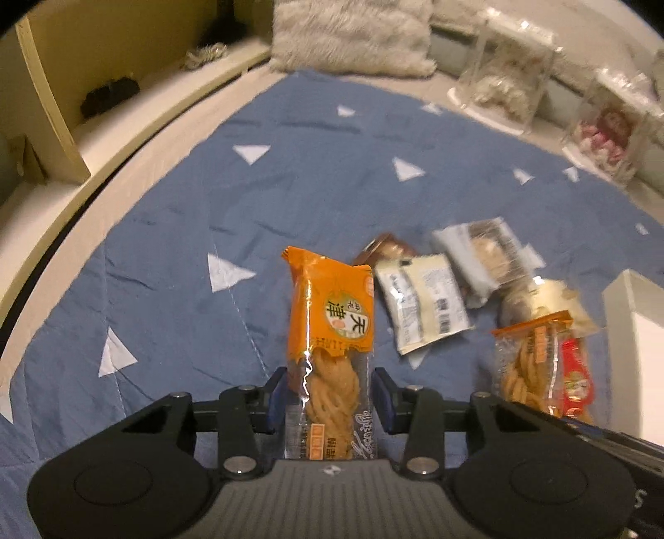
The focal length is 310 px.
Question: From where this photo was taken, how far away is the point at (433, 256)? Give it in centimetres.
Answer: around 24.7 cm

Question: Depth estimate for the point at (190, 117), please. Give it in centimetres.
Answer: around 36.0 cm

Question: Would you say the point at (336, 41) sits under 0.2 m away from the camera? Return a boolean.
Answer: false

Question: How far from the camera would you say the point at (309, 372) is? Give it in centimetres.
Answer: around 13.1 cm

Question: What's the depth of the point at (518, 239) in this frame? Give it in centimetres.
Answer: around 29.6 cm

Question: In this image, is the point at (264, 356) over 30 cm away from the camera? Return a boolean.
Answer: false

